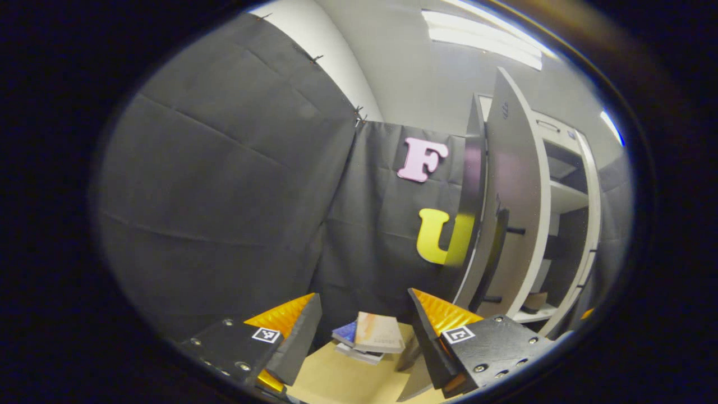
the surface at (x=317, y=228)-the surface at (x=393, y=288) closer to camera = The surface at (x=393, y=288)
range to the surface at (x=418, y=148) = 39.6 inches
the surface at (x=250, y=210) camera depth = 21.8 inches
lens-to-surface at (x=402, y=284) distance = 30.1 inches
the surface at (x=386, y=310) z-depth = 28.7 inches
